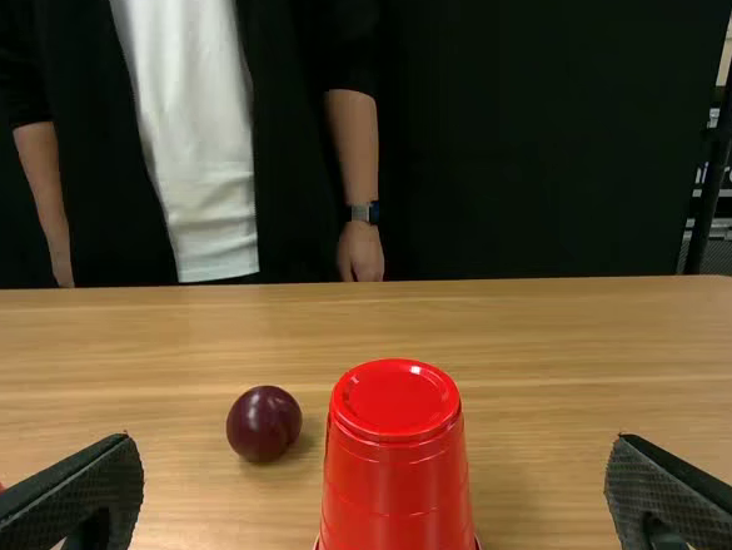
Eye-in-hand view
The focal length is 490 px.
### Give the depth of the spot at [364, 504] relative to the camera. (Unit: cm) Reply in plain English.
20.1 centimeters from the camera.

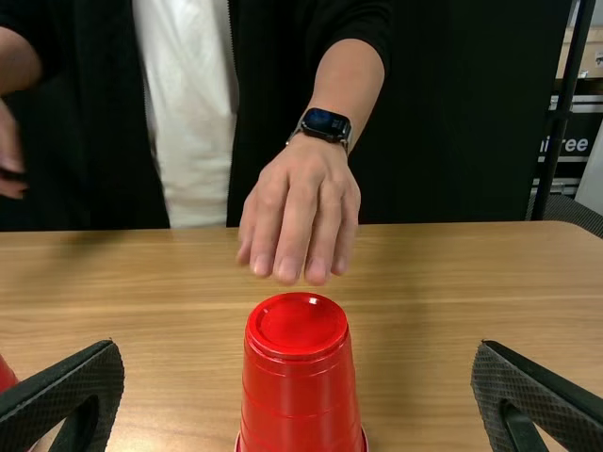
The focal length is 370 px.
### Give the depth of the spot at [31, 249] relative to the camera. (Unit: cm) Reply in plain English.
59.2 centimeters from the camera.

